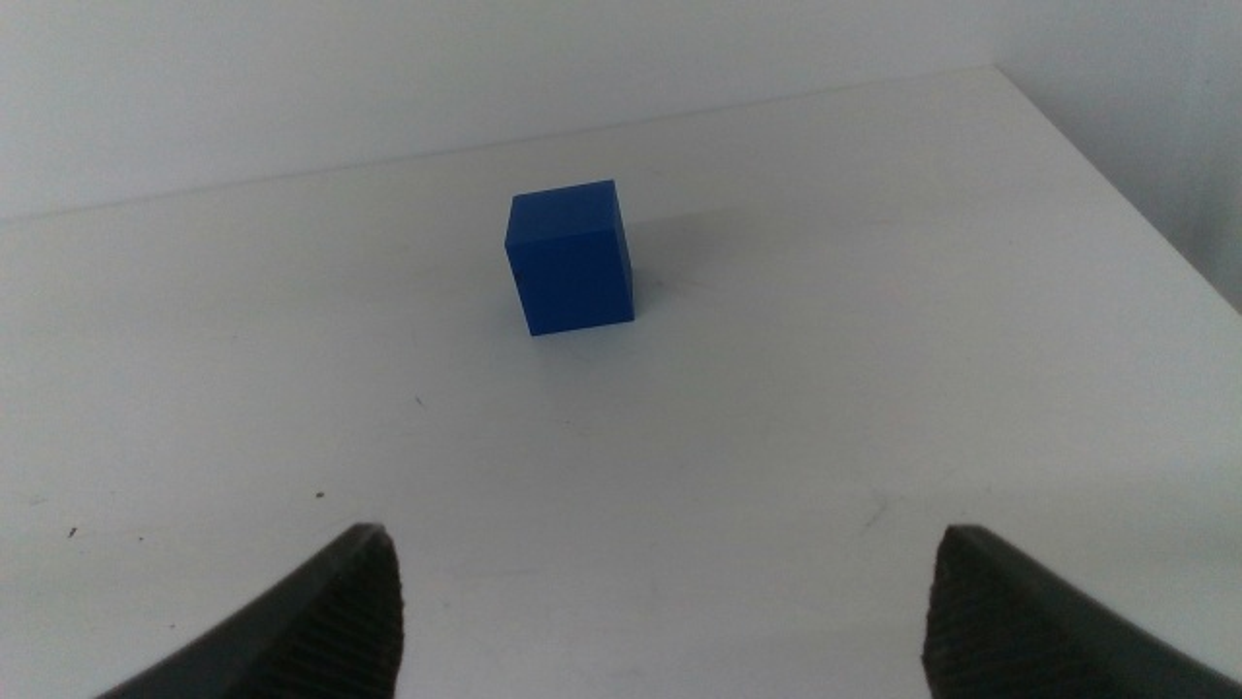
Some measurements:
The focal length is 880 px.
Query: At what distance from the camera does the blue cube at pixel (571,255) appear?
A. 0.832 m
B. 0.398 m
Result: B
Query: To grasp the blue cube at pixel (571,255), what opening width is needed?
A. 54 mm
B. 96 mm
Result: A
